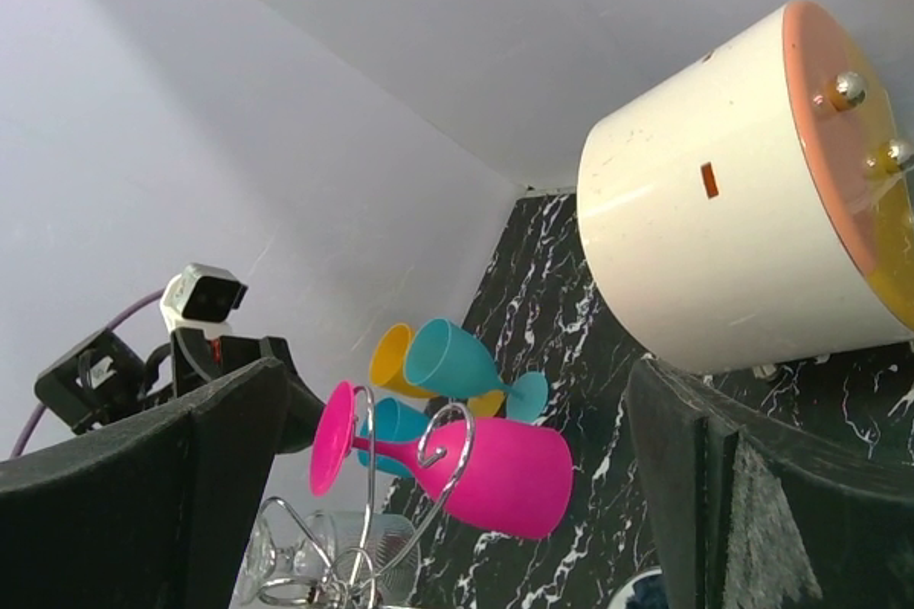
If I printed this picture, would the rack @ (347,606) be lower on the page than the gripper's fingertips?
Yes
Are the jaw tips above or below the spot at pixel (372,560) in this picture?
Above
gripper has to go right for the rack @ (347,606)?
No
